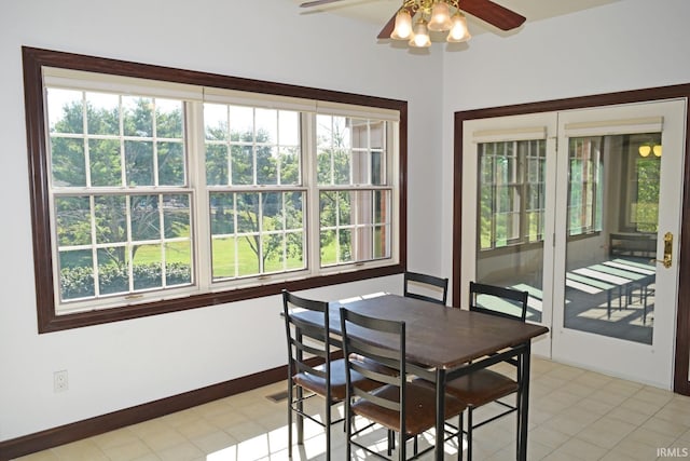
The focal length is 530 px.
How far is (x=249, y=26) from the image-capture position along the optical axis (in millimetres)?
3805

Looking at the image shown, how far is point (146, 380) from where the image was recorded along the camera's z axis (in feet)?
11.3

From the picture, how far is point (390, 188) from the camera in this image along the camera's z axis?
4.95 meters

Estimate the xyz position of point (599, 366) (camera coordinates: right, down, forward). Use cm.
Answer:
(209, 111, 432)

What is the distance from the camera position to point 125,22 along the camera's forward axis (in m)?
3.22

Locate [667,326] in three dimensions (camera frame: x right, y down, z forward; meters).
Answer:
(2.42, 0.72, 3.96)

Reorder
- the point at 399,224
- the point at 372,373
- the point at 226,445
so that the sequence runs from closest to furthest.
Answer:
the point at 372,373 < the point at 226,445 < the point at 399,224

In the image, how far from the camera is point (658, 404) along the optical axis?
3703mm

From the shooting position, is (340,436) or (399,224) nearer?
(340,436)

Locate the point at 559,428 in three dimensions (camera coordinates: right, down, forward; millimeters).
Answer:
(1364, 1258, 3367)

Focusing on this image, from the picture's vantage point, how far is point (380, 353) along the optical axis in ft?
8.14

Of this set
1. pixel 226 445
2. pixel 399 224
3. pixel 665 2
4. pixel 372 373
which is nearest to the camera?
pixel 372 373

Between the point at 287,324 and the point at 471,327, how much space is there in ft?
3.34

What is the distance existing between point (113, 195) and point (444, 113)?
3311 mm

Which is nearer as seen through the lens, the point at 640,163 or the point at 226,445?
the point at 226,445

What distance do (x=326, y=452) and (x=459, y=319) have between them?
108 centimetres

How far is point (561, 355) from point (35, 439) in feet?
13.0

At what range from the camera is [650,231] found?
405 cm

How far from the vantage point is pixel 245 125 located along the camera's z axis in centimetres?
390

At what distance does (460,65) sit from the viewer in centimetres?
514

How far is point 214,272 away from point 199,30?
1.67m

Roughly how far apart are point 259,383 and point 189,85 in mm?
2222
